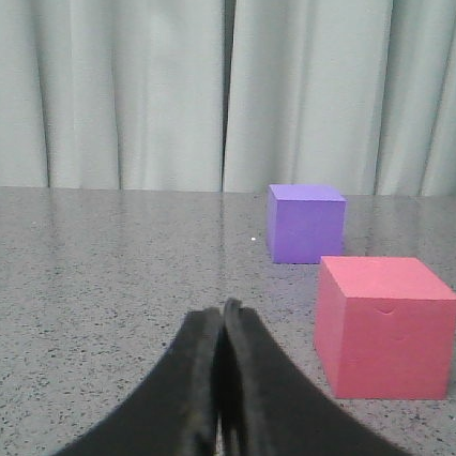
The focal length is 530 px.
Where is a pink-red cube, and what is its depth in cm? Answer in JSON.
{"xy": [386, 313], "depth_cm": 27.3}
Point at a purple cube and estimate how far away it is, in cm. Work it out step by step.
Location: (306, 214)
Edge pixels: (305, 262), (307, 185)
Apparent size = √((307 - 305)² + (262 - 185)²) = 77 px
Physical size ≈ 7.3 cm
Depth = focal length · physical size / apparent size = 530 · 7.3 / 77 = 50.2 cm
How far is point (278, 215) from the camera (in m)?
0.462
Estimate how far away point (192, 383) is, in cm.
8.1
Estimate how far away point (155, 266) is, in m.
0.462
